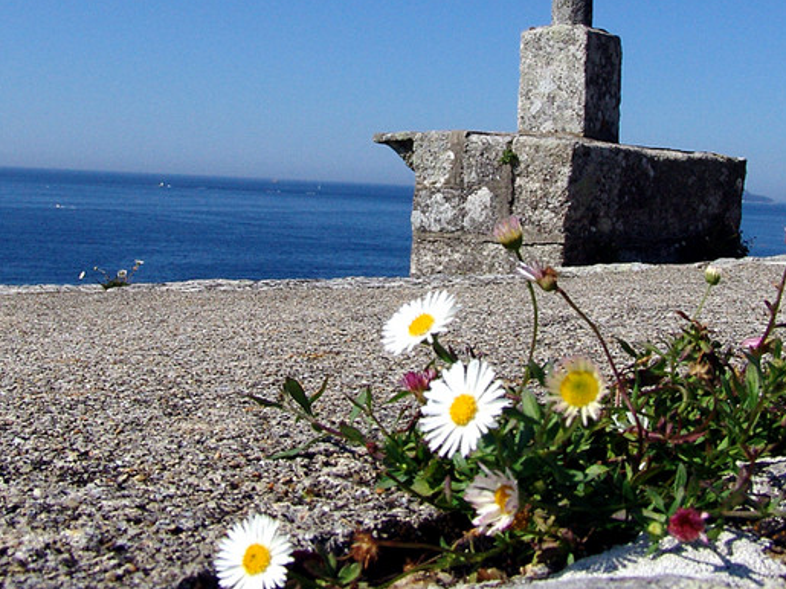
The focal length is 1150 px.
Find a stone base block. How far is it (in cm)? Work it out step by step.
Position in the image: (565, 200)
Edges: (415, 194), (739, 209)
Size in the image = √((739 − 415)² + (209 − 194)²) = 324 px
True size ≈ 102.7 cm
Distance from the camera = focal length × true size / size in the image = 1150 × 102.7 / 324 = 364.5 cm
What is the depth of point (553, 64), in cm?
384.2
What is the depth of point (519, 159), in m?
3.565
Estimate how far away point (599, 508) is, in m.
1.078
